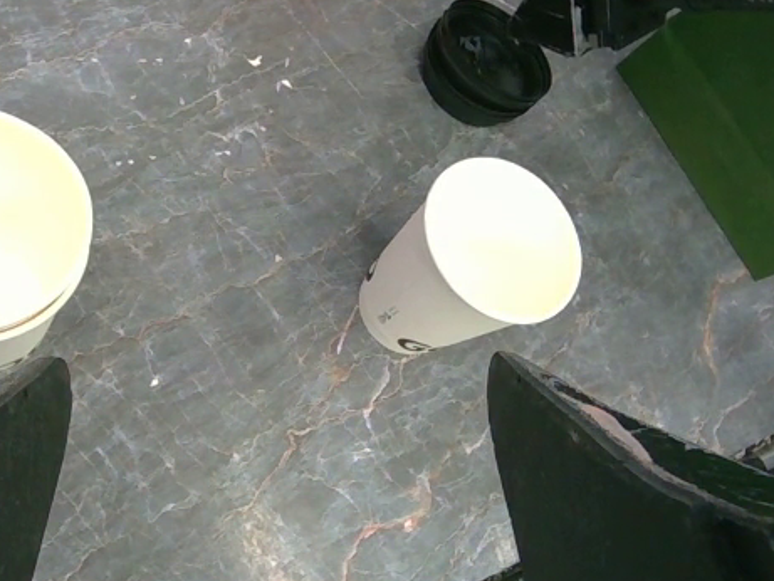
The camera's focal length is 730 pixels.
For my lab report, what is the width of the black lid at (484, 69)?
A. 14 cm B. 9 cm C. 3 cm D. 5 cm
B. 9 cm
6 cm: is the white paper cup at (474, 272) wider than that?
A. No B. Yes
B. Yes
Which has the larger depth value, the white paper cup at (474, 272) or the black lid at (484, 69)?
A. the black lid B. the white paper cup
A. the black lid
